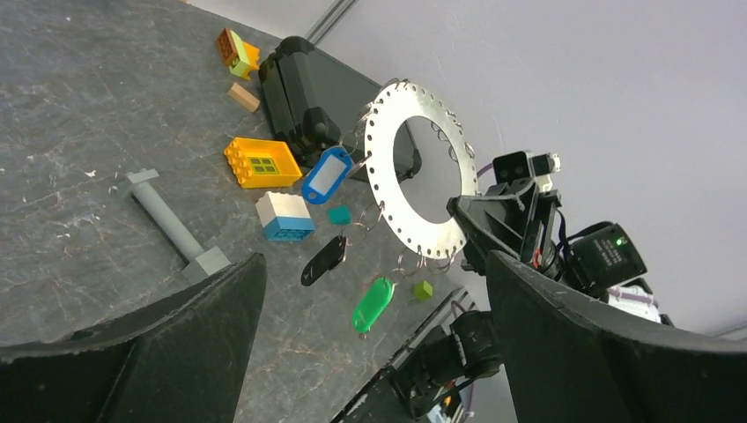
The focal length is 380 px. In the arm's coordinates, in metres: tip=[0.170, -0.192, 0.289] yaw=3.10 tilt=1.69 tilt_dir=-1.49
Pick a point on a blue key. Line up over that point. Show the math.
Blue key: pixel (327, 174)
Spot straight below the gripper: below the picture
Offset right in the picture ≈ 0.008 m
Offset up in the picture ≈ 0.125 m
Picture right, in the arm's axes = (cos(yaw), sin(yaw)) = (cos(3.10), sin(3.10)) = (-0.999, 0.042)
Picture up, in the arm's axes = (-sin(yaw), cos(yaw)) = (-0.042, -0.999)
Move = offset right * picture right + offset up * picture up = 0.008 * (-0.999, 0.042) + 0.125 * (-0.042, -0.999) = (-0.013, -0.125) m
New position = tip + move = (0.170, -0.192) + (-0.013, -0.125) = (0.157, -0.317) m
Distance to move = sqrt((-0.013)^2 + (-0.125)^2) = 0.126 m
Already lined up (within 0.02 m)? 0.126 >= 0.02, so no
